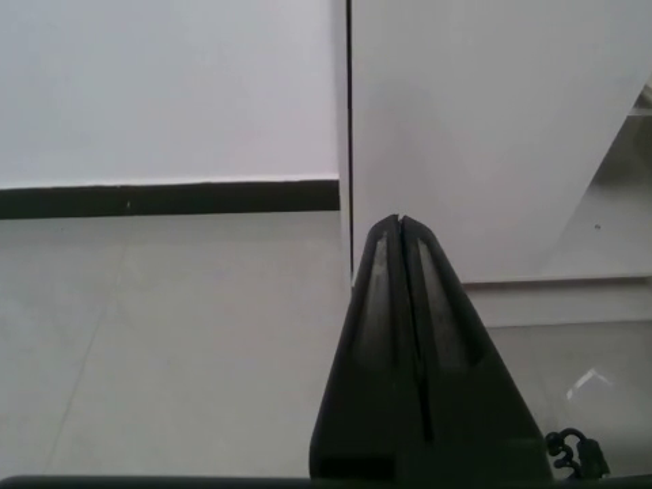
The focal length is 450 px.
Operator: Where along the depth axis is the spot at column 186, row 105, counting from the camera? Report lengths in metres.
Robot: 0.717 metres
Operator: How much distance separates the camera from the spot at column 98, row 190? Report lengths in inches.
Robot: 32.8 inches
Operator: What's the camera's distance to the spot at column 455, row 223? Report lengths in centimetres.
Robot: 49.7 centimetres
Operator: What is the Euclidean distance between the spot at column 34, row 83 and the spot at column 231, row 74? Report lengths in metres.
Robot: 0.295 metres
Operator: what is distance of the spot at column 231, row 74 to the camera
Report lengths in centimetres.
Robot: 67.7 centimetres
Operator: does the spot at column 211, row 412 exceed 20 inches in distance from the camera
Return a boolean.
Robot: True
